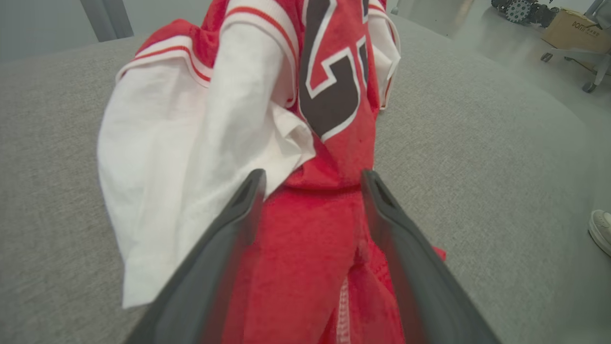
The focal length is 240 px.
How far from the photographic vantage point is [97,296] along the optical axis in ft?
0.326

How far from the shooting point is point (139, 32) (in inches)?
19.70

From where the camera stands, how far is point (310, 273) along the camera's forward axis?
0.313 ft

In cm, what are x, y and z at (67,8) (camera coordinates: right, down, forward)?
(-43.5, -29.8, 39.3)

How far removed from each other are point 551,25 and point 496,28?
1.370ft

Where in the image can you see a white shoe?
[604, 232]

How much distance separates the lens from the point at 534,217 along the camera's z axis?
0.186 meters

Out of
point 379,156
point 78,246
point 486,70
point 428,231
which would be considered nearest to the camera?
point 78,246

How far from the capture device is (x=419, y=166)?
18.3 cm

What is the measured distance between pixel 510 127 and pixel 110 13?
2.295 ft

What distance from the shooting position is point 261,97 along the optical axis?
0.096m

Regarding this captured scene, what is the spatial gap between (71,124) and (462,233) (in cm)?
27.3

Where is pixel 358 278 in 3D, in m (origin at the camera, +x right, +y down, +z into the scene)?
(0.024, 0.048, 0.110)

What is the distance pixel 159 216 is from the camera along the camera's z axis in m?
0.093

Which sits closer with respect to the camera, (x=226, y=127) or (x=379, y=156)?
(x=226, y=127)

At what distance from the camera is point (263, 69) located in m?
0.096

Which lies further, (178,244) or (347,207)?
(347,207)
